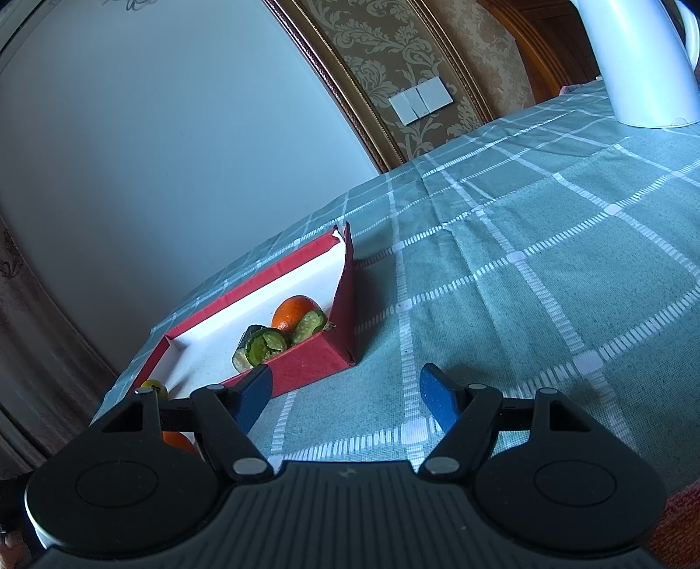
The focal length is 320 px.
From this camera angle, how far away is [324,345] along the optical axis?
0.203m

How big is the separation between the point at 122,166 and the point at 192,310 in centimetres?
60.5

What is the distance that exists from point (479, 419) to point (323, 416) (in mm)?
131

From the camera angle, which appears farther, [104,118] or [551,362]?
[104,118]

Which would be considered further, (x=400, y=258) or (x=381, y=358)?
(x=400, y=258)

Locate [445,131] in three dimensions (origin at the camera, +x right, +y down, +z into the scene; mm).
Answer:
(282, -453, 825)

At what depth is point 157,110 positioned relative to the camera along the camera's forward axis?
0.752 metres

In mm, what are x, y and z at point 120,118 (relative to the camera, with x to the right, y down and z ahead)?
(-708, -540, 737)

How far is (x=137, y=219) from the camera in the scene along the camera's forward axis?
2.846 feet

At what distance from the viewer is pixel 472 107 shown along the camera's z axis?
0.803 metres

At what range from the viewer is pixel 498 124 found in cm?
52.2

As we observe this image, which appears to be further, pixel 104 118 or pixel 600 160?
pixel 104 118

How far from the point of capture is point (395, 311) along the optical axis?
23.3cm

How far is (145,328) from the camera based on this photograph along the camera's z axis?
1004 millimetres

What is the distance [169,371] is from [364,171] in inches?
29.43

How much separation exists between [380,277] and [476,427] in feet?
0.745

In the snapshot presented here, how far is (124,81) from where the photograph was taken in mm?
690
